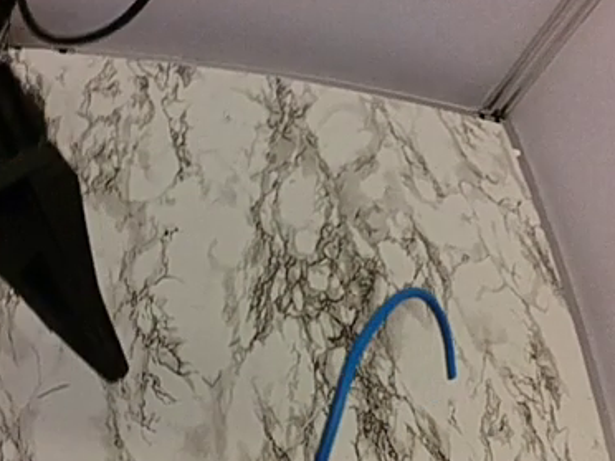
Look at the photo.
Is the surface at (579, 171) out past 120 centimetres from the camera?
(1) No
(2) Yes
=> 1
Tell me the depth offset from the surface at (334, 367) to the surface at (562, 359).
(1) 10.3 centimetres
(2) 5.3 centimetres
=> 1
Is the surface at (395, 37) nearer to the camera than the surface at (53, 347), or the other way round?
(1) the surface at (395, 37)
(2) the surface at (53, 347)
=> 2
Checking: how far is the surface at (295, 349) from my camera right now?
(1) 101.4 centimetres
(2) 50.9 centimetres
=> 2
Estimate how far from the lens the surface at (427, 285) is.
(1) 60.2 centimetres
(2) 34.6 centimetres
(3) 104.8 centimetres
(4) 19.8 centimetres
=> 1
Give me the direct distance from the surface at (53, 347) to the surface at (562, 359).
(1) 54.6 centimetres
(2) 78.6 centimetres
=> 1
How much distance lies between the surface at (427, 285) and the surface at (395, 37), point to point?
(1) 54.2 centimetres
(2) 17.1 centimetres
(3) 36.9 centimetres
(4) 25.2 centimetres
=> 3
